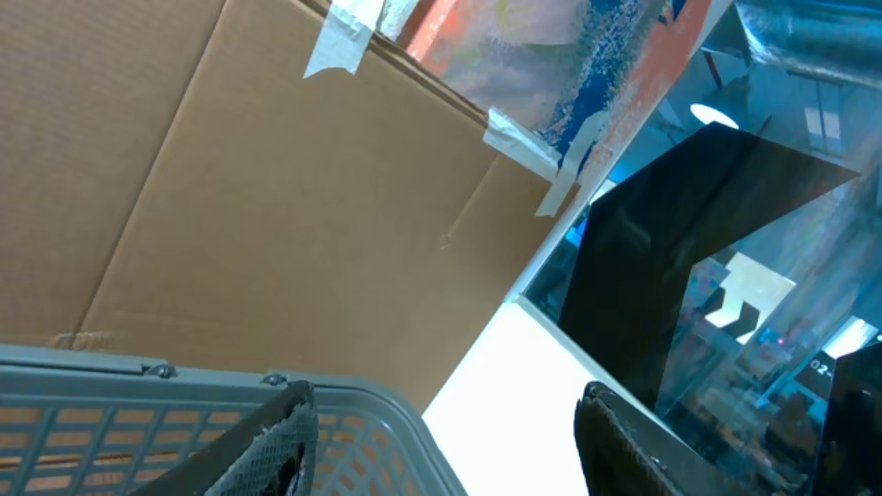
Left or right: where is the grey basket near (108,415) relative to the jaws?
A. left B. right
A. left
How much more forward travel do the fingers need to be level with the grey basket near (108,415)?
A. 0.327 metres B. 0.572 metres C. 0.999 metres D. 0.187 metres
D. 0.187 metres
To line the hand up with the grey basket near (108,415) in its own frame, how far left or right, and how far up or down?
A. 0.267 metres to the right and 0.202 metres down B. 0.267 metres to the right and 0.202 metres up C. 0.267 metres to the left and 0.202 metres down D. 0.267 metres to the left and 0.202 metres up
C. 0.267 metres to the left and 0.202 metres down
